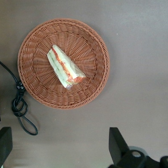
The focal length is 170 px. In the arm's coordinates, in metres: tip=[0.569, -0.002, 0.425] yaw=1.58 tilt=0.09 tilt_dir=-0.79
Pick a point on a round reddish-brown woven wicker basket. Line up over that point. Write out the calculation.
Round reddish-brown woven wicker basket: at (96, 57)
Where the gripper would land: (76, 69)
Gap right in the picture ≈ 0.065 m
Gap up in the picture ≈ 0.024 m
Picture right, in the arm's axes = (cos(yaw), sin(yaw)) = (cos(1.58), sin(1.58)) = (-0.009, 1.000)
Picture up, in the arm's axes = (-sin(yaw), cos(yaw)) = (-1.000, -0.009)
Move = gap right × picture right + gap up × picture up = 0.065 × (-0.009, 1.000) + 0.024 × (-1.000, -0.009) = (-0.025, 0.065) m
Target = tip + move = (0.569, -0.002) + (-0.025, 0.065) = (0.544, 0.063) m
Length of the move = √((-0.025)² + 0.065²) = 0.070 m
Lined up before the move (within 0.02 m)? 0.070 ≥ 0.02, so no
